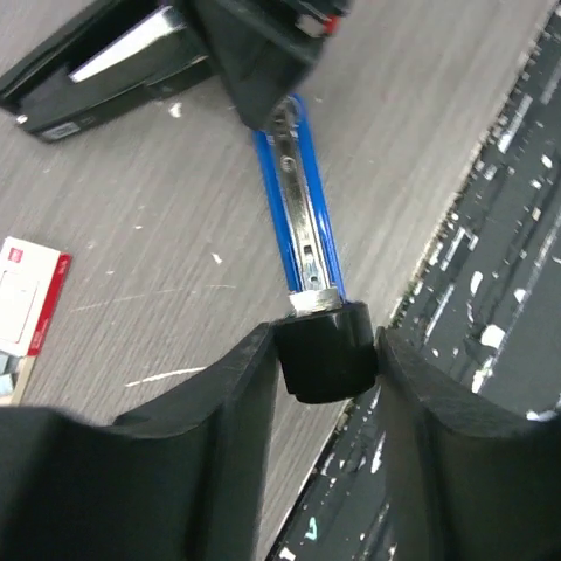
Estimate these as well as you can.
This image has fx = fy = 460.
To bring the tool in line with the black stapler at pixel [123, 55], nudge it left.
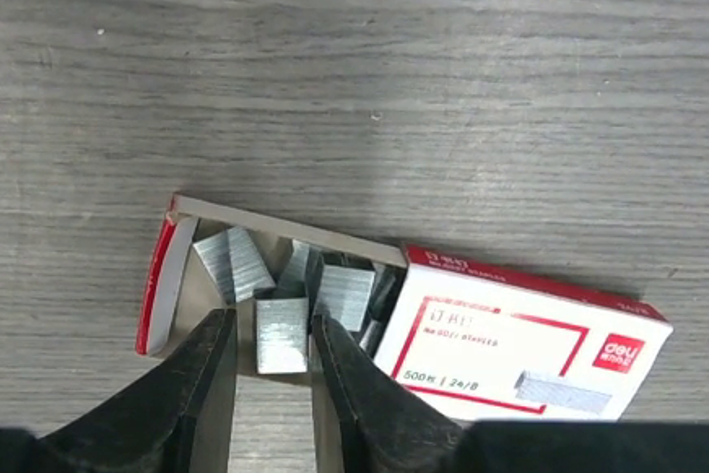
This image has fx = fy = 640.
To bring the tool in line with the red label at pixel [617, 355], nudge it right.
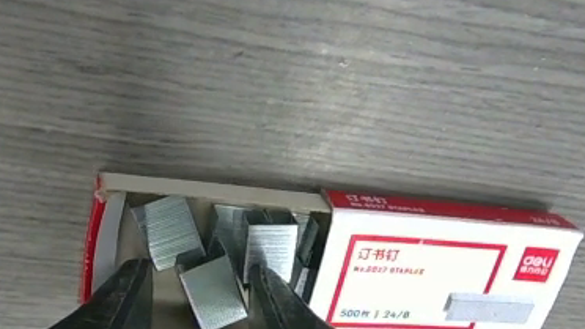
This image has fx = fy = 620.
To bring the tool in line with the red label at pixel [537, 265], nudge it right.
